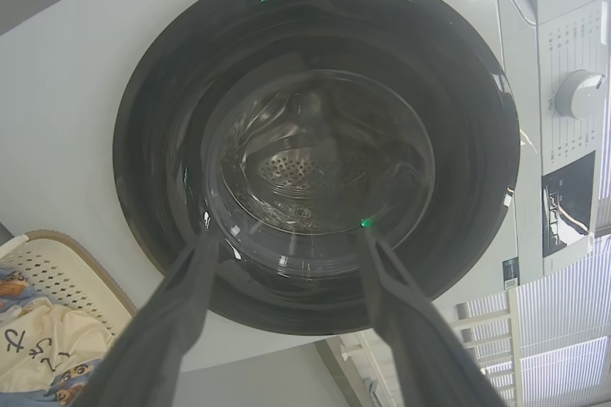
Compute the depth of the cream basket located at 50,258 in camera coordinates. Its depth is about 18.2 in.
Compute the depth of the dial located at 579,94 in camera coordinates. Its depth is about 15.4 in.
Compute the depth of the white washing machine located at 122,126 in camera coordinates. Its depth is about 15.0 in.
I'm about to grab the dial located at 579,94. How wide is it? About 2.2 in.
